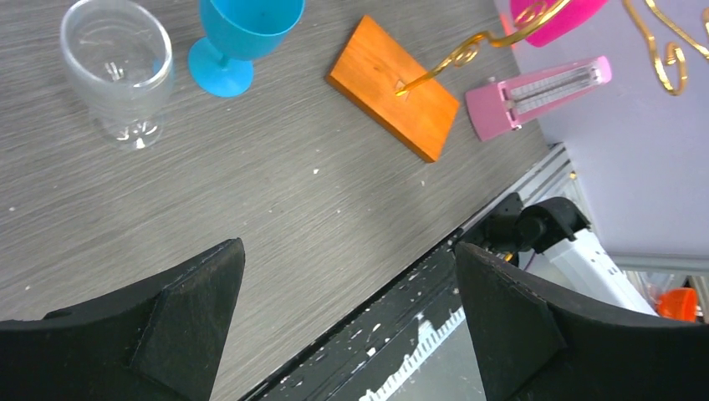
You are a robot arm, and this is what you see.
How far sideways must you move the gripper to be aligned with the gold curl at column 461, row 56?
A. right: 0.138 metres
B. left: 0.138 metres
A. right: 0.138 metres
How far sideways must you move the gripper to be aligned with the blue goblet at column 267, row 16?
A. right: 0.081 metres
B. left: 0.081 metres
B. left: 0.081 metres
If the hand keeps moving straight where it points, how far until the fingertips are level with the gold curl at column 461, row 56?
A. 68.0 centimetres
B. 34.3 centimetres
B. 34.3 centimetres
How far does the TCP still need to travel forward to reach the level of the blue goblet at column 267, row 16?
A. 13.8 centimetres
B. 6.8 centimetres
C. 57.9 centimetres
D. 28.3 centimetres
D. 28.3 centimetres
